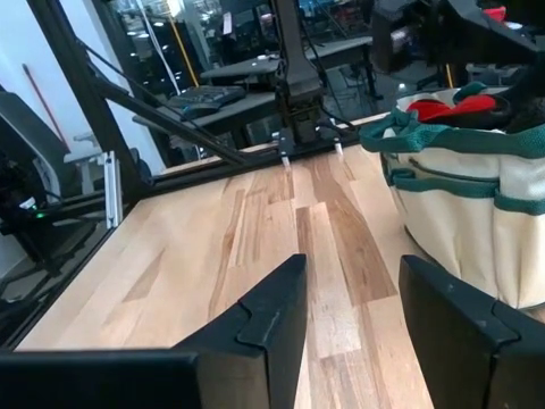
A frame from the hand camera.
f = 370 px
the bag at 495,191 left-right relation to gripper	right
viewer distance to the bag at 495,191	9.4 inches
